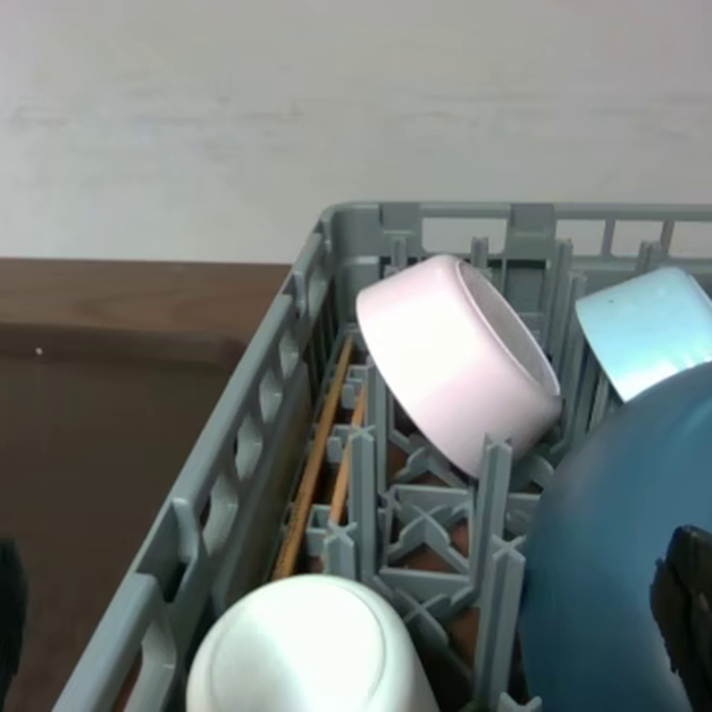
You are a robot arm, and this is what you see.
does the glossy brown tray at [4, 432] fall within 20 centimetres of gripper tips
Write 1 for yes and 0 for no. 0
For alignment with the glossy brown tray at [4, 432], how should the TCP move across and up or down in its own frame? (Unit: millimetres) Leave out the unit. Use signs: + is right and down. -212, 146
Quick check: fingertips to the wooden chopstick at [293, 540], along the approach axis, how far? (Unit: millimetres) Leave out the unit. 167
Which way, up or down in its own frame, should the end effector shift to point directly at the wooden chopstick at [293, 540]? down
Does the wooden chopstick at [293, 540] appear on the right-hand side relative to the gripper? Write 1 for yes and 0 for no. 0
